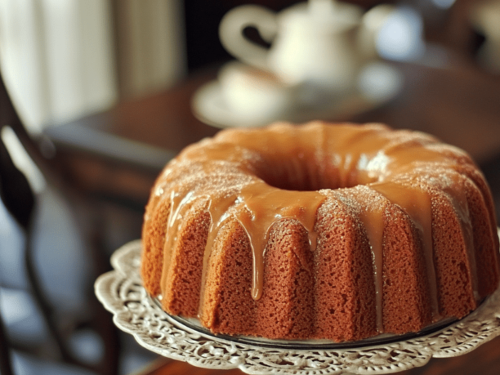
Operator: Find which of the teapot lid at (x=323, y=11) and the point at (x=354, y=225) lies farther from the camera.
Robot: The teapot lid at (x=323, y=11).
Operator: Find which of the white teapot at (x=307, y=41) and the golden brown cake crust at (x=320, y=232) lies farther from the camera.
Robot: The white teapot.
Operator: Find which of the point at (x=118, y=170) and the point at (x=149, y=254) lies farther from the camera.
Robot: The point at (x=118, y=170).
